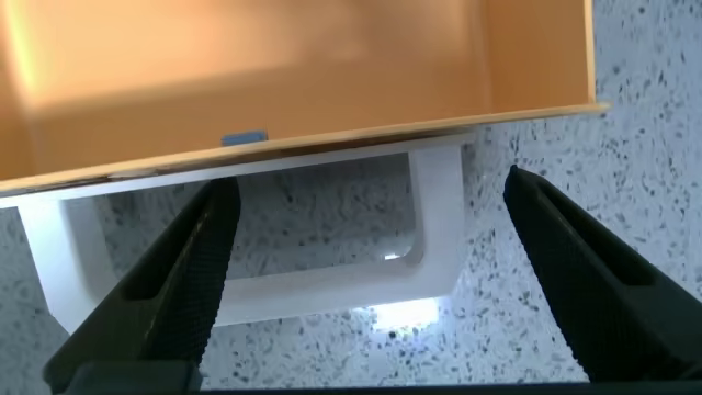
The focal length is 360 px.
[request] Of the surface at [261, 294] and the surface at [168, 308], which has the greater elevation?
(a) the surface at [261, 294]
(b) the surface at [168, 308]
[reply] b
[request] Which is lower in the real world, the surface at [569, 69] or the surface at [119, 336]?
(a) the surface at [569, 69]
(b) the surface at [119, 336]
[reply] a
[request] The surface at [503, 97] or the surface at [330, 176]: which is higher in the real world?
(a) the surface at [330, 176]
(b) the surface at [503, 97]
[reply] b
